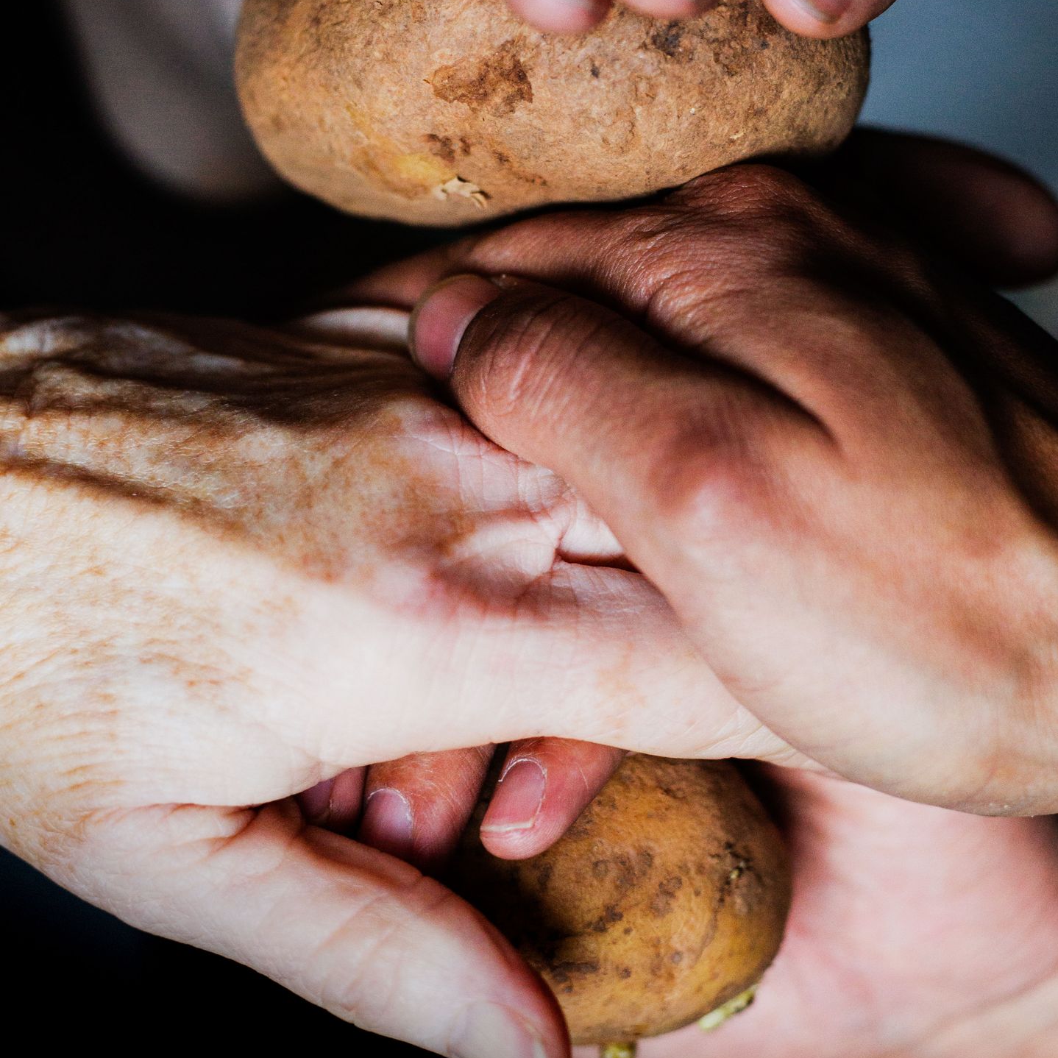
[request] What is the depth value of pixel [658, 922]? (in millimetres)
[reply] 264
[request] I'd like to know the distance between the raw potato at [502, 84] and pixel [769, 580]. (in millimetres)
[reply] 96
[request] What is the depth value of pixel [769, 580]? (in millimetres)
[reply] 194
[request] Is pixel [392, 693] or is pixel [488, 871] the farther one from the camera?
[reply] pixel [488, 871]
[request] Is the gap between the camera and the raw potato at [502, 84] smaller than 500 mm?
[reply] Yes.
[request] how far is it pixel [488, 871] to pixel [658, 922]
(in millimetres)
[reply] 33
